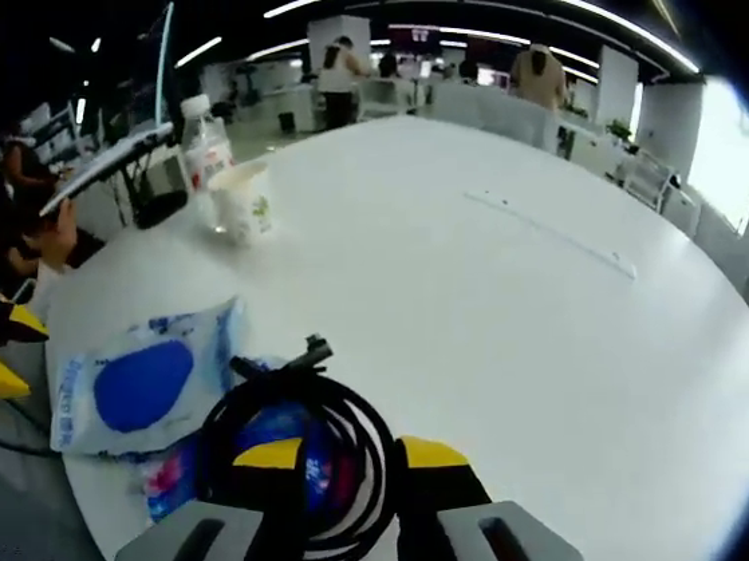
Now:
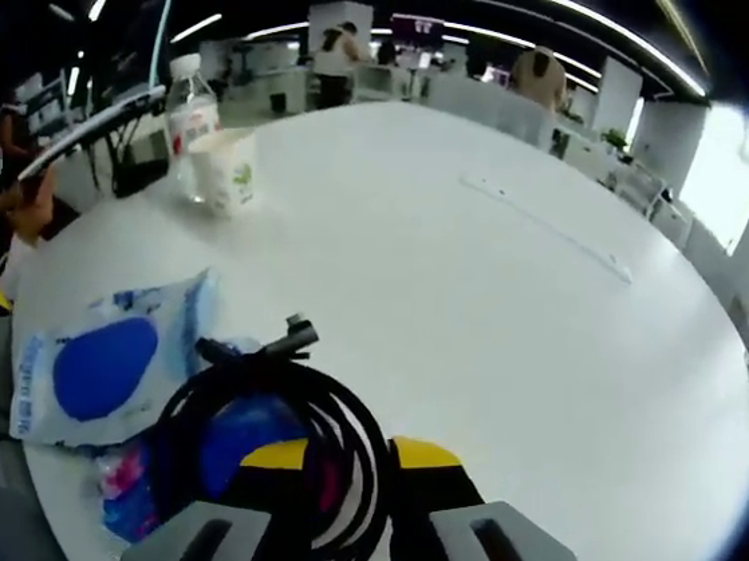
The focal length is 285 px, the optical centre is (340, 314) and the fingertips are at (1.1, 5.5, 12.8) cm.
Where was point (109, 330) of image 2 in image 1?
[146, 352]
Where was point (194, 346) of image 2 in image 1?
[229, 363]
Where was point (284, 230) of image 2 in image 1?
[300, 255]
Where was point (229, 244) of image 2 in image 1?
[251, 271]
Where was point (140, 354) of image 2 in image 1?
[177, 372]
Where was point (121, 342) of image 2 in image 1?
[158, 362]
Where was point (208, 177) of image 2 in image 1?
[228, 211]
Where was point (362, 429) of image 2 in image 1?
[374, 430]
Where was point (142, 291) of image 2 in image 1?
[176, 317]
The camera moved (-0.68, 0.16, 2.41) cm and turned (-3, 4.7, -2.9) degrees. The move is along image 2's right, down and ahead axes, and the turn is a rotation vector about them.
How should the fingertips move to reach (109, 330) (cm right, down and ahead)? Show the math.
Match in image 1: (146, 352)
Lens distortion: too large to triangulate
Estimated depth ~ 15.8 cm
Right of the camera ~ -17.0 cm
Down from the camera ~ 1.2 cm
Offset = (right, down, depth) - fingertips = (-17.0, 1.2, 15.8) - (1.1, 5.5, 12.8) = (-18.1, -4.3, 3.0) cm
If I closed now, would that point be between the fingertips? no
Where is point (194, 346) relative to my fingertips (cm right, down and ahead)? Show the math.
Match in image 1: (229, 363)
Lens distortion: too large to triangulate
Estimated depth ~ 13.5 cm
Right of the camera ~ -7.6 cm
Down from the camera ~ 1.7 cm
Offset = (right, down, depth) - fingertips = (-7.6, 1.7, 13.5) - (1.1, 5.5, 12.8) = (-8.7, -3.8, 0.7) cm
If I closed now, would that point be between the fingertips? no
